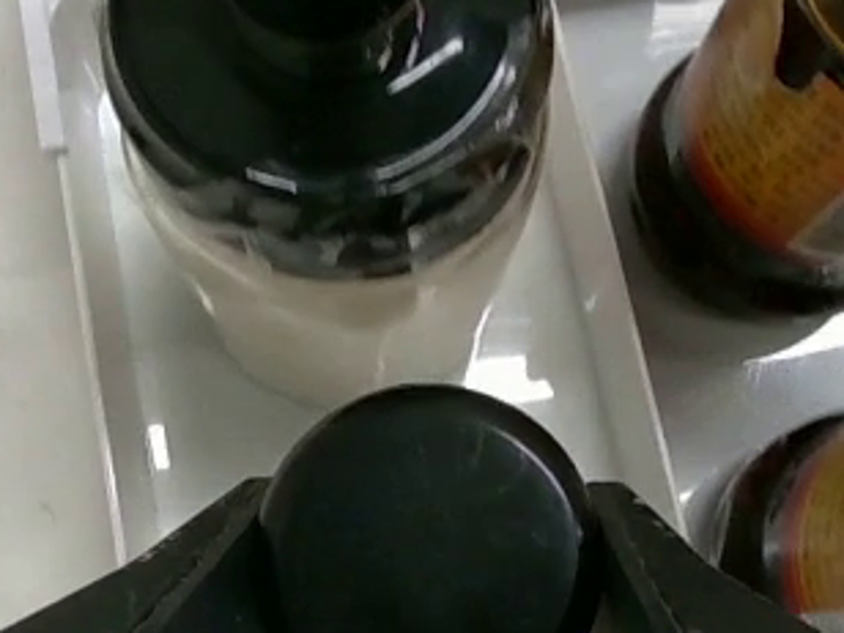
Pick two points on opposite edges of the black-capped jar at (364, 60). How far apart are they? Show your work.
Physical size ~ 5.4 cm
Opposite edges: (105, 60), (552, 60)
Size in pixels = 552 - 105 = 447 px
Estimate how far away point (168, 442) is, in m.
0.229
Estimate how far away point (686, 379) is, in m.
0.242
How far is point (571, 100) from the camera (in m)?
0.226
